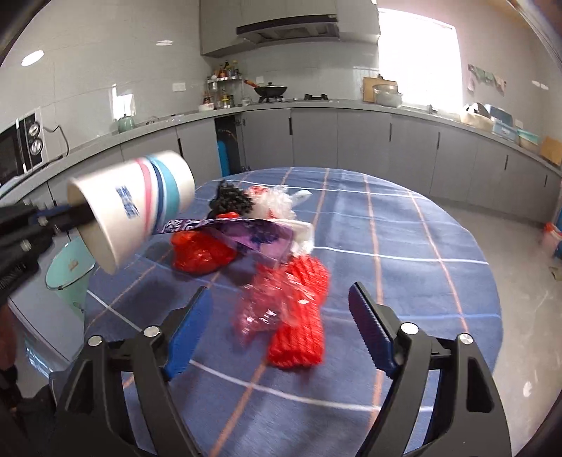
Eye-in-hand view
**Question:** Which one is more in the foreground, the purple wrapper or pixel [262, 191]? Tell me briefly. Not visible? Then just say "skip".
**Answer:** Of the purple wrapper and pixel [262, 191], nearest the camera position is the purple wrapper.

**Question:** From this vantage point, how far off is the blue checked cloth at [404, 246]? No need to be exact. Tell me briefly. Not visible? Then just say "skip".
**Answer:** The distance from the camera to the blue checked cloth at [404, 246] is 10 inches.

**Question:** Locate a red plastic bag and estimate the distance from the camera (inches). Not visible? Then just say "skip".
**Answer:** [200, 253], 9 inches

